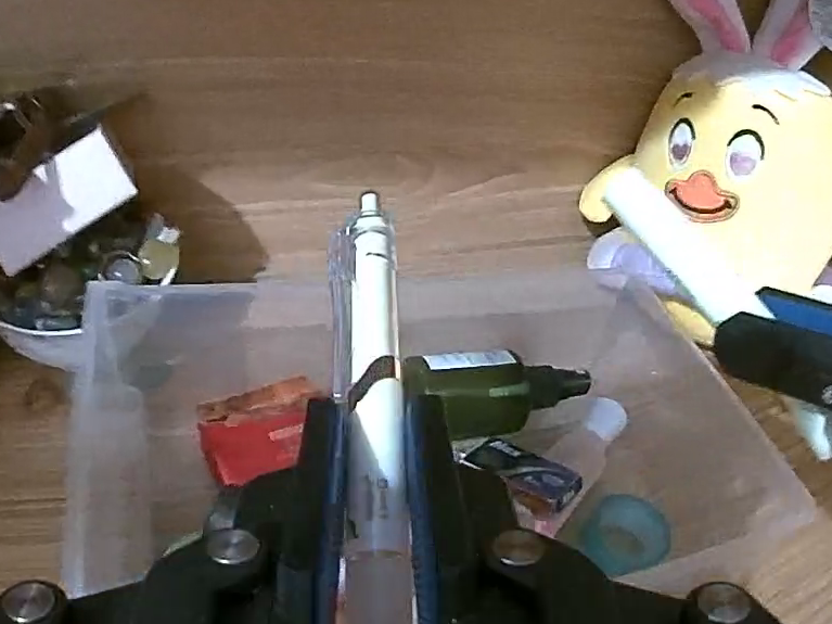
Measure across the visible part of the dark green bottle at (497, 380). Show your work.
True size ≈ 4.0 cm
Opposite edges: (495, 349), (501, 435)
Size in the image = √((501 − 495)² + (435 − 349)²) = 86 px
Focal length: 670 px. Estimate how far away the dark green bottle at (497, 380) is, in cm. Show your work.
Distance from the camera = focal length × true size / size in the image = 670 × 4.0 / 86 = 31.2 cm
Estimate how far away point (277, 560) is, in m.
0.08
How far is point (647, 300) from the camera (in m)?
0.31
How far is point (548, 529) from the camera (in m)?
0.26
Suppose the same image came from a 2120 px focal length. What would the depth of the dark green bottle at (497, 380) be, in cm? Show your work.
Distance from the camera = focal length × true size / size in the image = 2120 × 4.0 / 86 = 98.6 cm
